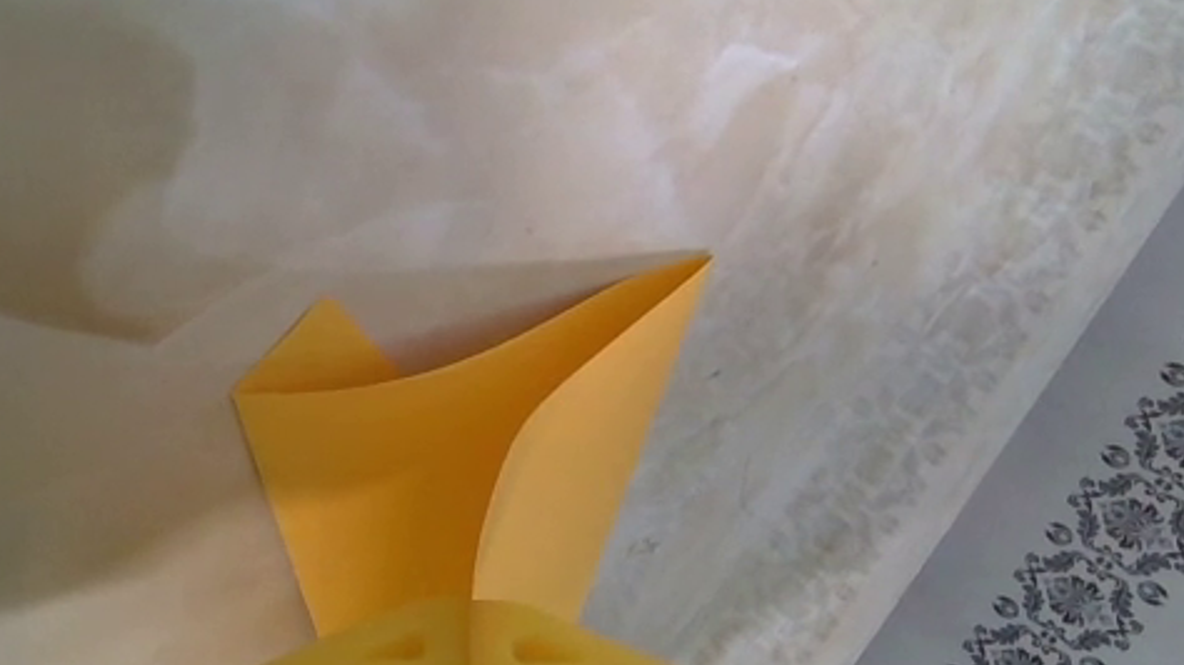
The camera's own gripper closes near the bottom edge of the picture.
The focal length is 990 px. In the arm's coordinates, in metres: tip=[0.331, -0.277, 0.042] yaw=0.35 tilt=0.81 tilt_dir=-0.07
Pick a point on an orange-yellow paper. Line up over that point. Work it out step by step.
Orange-yellow paper: pixel (470, 478)
Going straight down, the gripper lands at: (324, 502)
Offset right in the image ~ 0.018 m
Offset up in the image ~ -0.007 m, ignoring height (the point only appears above the landing spot because of the viewpoint)
Image right, in the arm's axes = (cos(yaw), sin(yaw)) = (cos(0.35), sin(0.35)) = (0.939, 0.343)
Image up, in the arm's axes = (-sin(yaw), cos(yaw)) = (-0.343, 0.939)
Move = offset right * image right + offset up * image up = 0.018 * (0.939, 0.343) + (-0.007) * (-0.343, 0.939) = (0.019, 0.000) m
Goal = tip + move = (0.331, -0.277) + (0.019, 0.000) = (0.350, -0.277) m
Distance to move = sqrt(0.019**2 + 0.000**2) = 0.019 m
Lined up before the move (within 0.02 m)? 0.019 < 0.02, so yes
